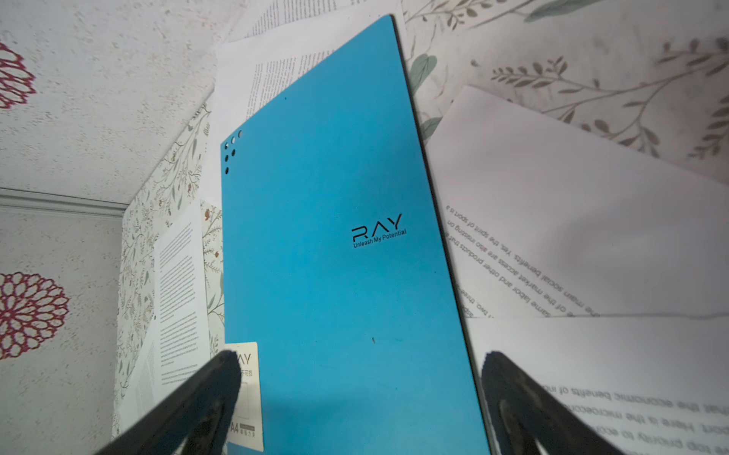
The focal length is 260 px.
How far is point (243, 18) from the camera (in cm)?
35.2
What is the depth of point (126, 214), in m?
0.657
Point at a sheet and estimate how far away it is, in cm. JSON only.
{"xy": [586, 229], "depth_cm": 11.7}
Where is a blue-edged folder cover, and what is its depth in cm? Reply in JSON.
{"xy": [340, 296], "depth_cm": 18.8}
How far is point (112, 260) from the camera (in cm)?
69.1
